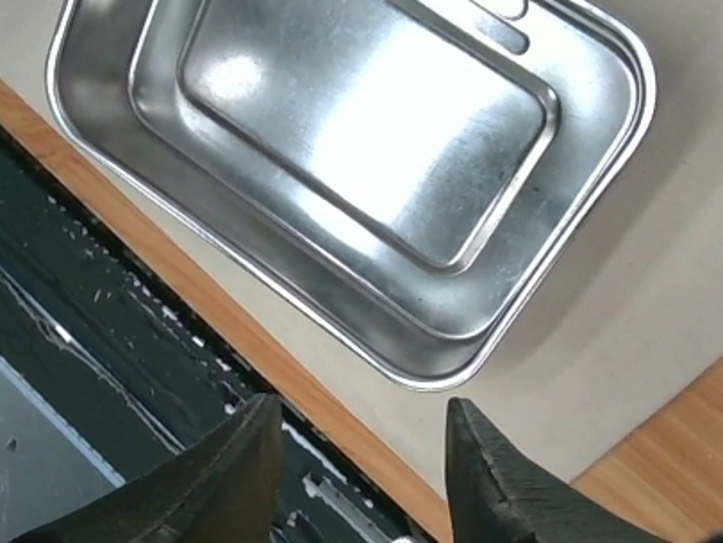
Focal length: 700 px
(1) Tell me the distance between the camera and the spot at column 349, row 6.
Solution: It's about 310 millimeters away.
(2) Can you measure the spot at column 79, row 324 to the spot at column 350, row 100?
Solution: Just about 221 millimeters.
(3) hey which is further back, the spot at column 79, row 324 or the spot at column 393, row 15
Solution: The spot at column 79, row 324 is farther.
